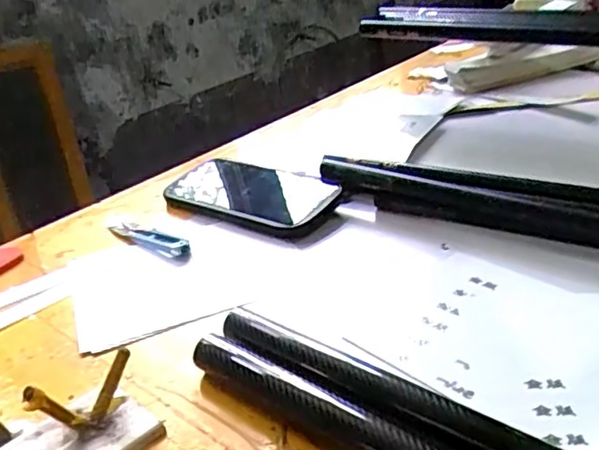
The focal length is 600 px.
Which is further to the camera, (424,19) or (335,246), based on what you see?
(424,19)

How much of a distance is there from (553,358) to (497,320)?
0.043m

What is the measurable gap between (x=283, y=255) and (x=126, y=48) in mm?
1304

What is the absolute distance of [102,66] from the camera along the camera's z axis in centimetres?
156.3

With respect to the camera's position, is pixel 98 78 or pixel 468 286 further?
pixel 98 78

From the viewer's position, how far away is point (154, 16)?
5.344ft

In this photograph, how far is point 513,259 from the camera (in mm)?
428

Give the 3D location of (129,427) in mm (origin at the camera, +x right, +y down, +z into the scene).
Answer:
(-89, 106, 314)

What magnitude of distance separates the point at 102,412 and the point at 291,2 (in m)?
1.831

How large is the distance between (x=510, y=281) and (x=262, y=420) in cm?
19.6

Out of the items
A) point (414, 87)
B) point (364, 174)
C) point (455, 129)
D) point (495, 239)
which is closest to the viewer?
point (495, 239)

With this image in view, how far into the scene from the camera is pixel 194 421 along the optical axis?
32.1cm

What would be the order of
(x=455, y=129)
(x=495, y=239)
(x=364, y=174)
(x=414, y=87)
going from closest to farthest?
(x=495, y=239) → (x=364, y=174) → (x=455, y=129) → (x=414, y=87)

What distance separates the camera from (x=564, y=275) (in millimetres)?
402

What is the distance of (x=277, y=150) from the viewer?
72.9 cm

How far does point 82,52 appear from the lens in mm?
1513

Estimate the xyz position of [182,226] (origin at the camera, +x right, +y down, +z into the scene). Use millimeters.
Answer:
(-102, 2, 524)

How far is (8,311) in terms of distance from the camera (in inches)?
16.82

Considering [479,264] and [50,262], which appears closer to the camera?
[479,264]

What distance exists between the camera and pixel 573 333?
1.139 ft

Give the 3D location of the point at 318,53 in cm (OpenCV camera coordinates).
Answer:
(6.6, -59.3, 207.2)

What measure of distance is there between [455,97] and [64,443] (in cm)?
59.3

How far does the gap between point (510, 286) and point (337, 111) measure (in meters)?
0.399
